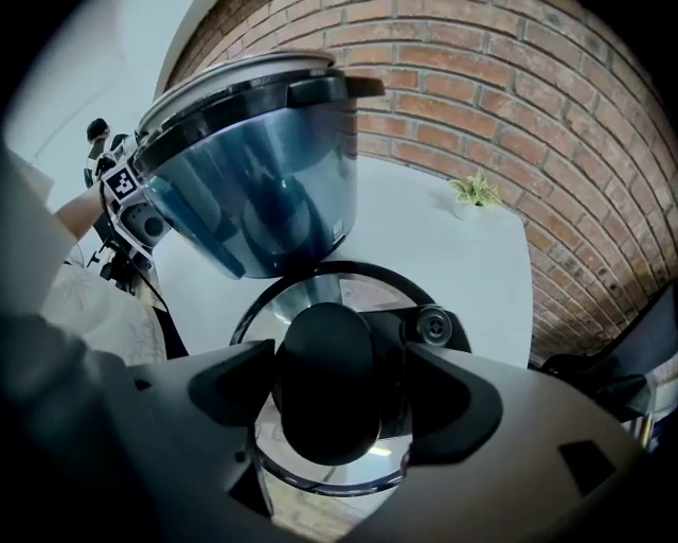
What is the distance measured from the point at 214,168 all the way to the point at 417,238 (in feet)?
0.828

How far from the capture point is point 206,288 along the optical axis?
0.709ft

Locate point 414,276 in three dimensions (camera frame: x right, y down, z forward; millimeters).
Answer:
(98, 13, 197)

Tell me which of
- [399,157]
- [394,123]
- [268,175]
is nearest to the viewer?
[268,175]

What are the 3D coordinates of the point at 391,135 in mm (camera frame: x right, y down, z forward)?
(130, -328, 325)

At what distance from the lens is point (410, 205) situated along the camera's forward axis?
27.4 centimetres

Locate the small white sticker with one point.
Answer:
[355, 293]

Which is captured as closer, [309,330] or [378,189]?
[309,330]

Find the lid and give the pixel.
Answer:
(279, 311)

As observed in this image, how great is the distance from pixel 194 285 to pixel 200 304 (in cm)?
4.8

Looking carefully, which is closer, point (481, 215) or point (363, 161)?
point (481, 215)

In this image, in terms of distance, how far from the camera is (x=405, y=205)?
27.5 centimetres

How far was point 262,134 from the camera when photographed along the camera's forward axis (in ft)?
0.240

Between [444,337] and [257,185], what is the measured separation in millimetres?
169

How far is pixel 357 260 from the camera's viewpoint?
0.217 meters

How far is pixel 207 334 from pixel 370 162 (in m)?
0.500

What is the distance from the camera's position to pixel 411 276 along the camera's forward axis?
197 millimetres

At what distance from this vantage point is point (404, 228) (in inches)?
9.57

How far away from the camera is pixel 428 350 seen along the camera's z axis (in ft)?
0.268
